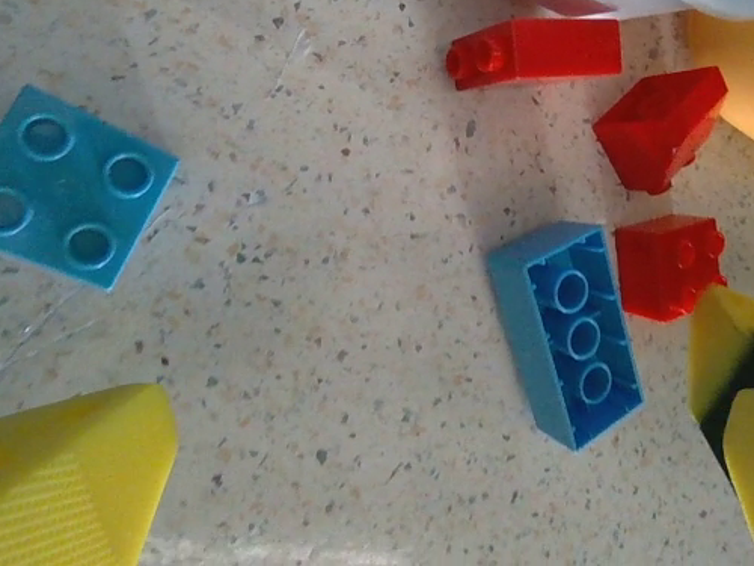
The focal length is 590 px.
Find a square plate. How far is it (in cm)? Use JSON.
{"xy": [64, 186], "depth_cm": 11.5}
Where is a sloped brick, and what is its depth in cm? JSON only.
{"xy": [659, 126], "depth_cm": 18.2}
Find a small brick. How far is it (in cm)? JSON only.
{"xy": [670, 264], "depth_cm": 19.9}
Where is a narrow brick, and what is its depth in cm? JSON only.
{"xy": [534, 52], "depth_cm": 15.4}
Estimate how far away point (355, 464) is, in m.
0.170
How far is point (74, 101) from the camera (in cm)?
13.2
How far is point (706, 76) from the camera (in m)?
0.188
